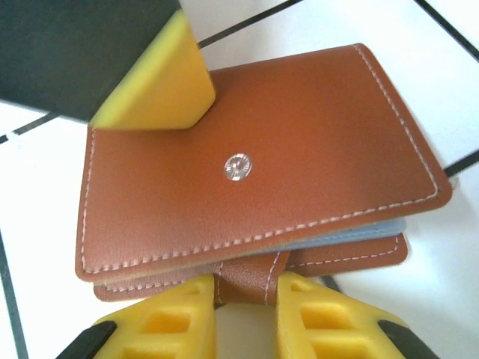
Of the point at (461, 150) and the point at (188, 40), the point at (461, 150) is lower.
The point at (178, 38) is 5cm above the floor.
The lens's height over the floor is 10cm.
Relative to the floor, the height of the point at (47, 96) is 6cm.
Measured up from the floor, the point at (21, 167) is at 0cm.
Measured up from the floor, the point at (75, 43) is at 6cm.
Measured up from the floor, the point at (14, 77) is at 6cm.
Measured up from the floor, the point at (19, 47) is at 7cm.
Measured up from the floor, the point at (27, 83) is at 6cm.
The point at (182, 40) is 5cm above the floor.
